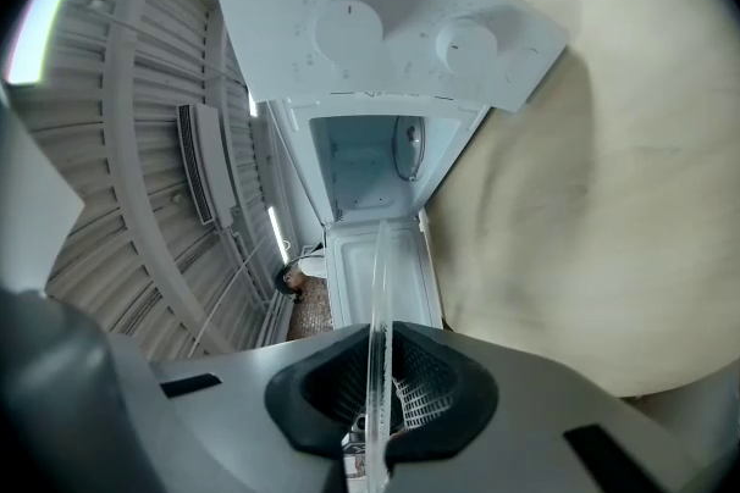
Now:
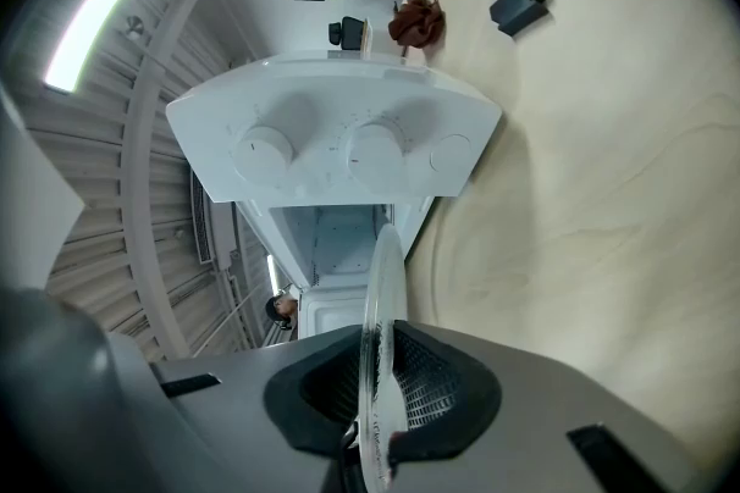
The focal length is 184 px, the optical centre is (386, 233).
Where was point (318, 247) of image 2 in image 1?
[336, 182]
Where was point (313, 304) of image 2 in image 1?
[338, 240]
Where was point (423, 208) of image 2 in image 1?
[472, 125]
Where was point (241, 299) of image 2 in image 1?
[247, 254]
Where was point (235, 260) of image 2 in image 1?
[236, 216]
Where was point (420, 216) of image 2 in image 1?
[466, 135]
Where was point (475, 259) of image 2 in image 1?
[528, 176]
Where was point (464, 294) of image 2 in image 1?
[512, 212]
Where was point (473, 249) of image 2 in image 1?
[526, 166]
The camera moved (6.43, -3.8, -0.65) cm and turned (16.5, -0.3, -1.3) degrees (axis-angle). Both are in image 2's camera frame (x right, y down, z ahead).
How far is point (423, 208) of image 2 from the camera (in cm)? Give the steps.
Match in image 1: (472, 125)
Lens distortion: too large to triangulate
Depth by eye ≈ 24.8 cm
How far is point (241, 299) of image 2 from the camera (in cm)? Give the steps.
Match in image 1: (247, 254)
Lens distortion: too large to triangulate
Depth by eye ≈ 249.2 cm
